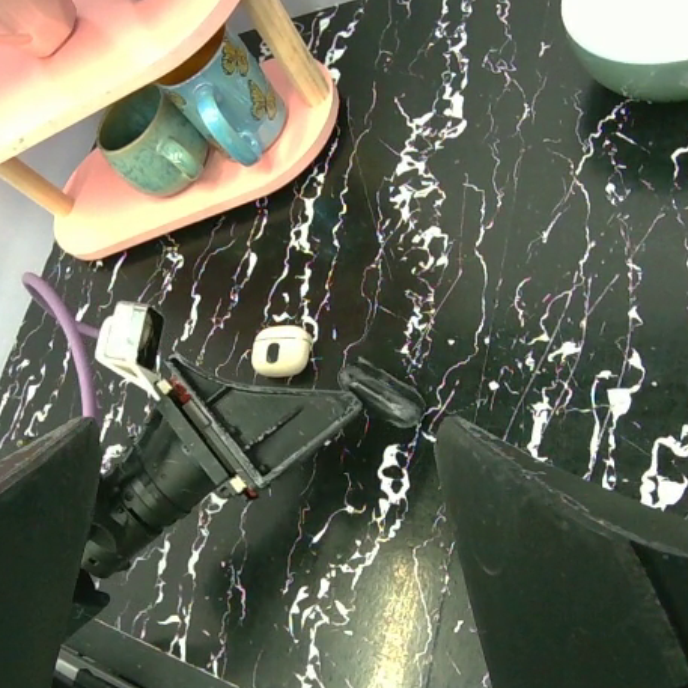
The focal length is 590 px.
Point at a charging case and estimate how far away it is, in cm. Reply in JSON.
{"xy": [280, 351], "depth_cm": 50.7}
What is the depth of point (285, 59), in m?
0.541
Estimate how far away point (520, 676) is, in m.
0.100
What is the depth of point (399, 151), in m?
0.552
